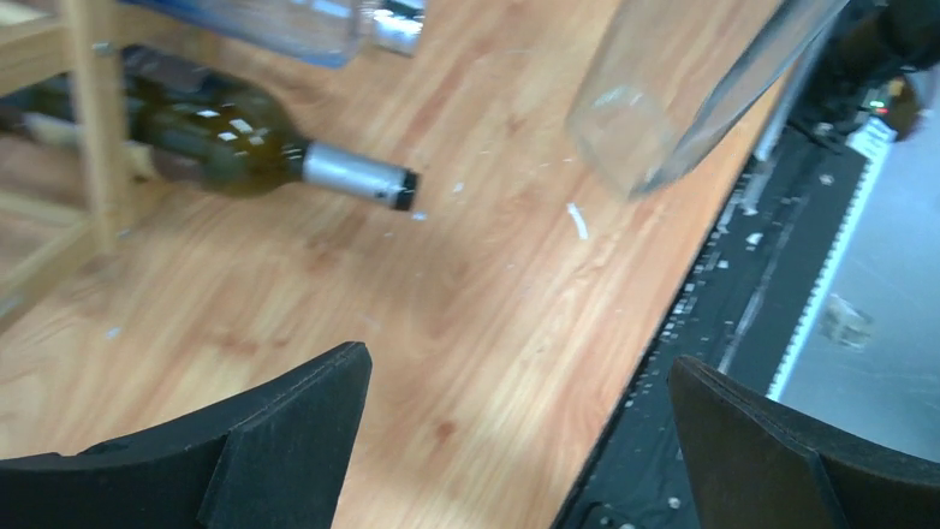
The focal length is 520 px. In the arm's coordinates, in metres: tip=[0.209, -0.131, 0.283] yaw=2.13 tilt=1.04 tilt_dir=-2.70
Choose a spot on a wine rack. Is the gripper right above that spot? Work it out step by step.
Wine rack: pixel (69, 41)
Going straight down, the gripper lands at: (448, 366)
Error right in the picture ≈ -0.186 m
Error up in the picture ≈ 0.136 m
Picture right, in the arm's axes = (cos(yaw), sin(yaw)) = (cos(2.13), sin(2.13)) = (-0.531, 0.848)
Picture up, in the arm's axes = (-sin(yaw), cos(yaw)) = (-0.848, -0.531)
Move = error right × picture right + error up × picture up = -0.186 × (-0.531, 0.848) + 0.136 × (-0.848, -0.531) = (-0.017, -0.230) m
Goal = tip + move = (0.209, -0.131) + (-0.017, -0.230) = (0.192, -0.361) m
Length of the move = √((-0.017)² + (-0.230)²) = 0.231 m
Lined up (within 0.02 m)? 0.231 ≥ 0.02, so no
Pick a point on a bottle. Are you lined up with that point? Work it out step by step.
Bottle: pixel (214, 129)
Going straight down, the gripper lands at: (448, 366)
Error right in the picture ≈ -0.148 m
Error up in the picture ≈ 0.129 m
Picture right, in the arm's axes = (cos(yaw), sin(yaw)) = (cos(2.13), sin(2.13)) = (-0.531, 0.848)
Picture up, in the arm's axes = (-sin(yaw), cos(yaw)) = (-0.848, -0.531)
Move = error right × picture right + error up × picture up = -0.148 × (-0.531, 0.848) + 0.129 × (-0.848, -0.531) = (-0.031, -0.194) m
Goal = tip + move = (0.209, -0.131) + (-0.031, -0.194) = (0.178, -0.325) m
Length of the move = √((-0.031)² + (-0.194)²) = 0.196 m
Lined up (within 0.02 m)? 0.196 ≥ 0.02, so no
